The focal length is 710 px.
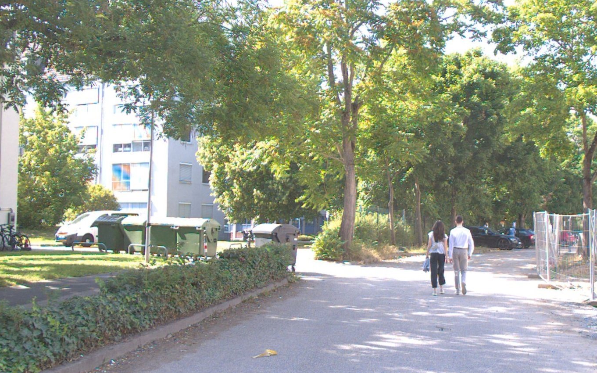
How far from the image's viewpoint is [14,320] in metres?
6.52

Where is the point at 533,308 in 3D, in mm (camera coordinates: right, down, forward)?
(4665, 2318, 13790)

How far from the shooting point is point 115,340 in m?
7.73

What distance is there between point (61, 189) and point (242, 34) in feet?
119

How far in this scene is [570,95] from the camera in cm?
2466

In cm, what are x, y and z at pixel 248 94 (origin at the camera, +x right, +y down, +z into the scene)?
(-89, -156, 1268)

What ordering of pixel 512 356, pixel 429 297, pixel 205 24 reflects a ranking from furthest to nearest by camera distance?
pixel 429 297 > pixel 205 24 > pixel 512 356

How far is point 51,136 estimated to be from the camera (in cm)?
4517

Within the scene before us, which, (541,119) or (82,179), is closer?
(541,119)

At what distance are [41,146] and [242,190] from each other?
13.1 m

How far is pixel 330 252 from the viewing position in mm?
26785

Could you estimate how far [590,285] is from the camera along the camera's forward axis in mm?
18762

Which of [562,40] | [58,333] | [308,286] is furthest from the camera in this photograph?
[562,40]

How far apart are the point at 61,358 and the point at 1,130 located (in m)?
25.3

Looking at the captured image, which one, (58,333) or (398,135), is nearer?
(58,333)

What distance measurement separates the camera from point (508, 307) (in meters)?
13.9

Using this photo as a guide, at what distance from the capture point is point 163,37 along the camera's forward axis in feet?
32.4

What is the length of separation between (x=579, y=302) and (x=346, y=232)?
41.6 ft

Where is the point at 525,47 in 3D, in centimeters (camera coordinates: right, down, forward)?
(916, -535, 2820)

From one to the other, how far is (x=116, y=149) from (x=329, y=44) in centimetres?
4011

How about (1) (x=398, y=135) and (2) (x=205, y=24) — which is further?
(1) (x=398, y=135)

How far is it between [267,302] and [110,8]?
659 centimetres

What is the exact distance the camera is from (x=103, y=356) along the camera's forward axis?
282 inches
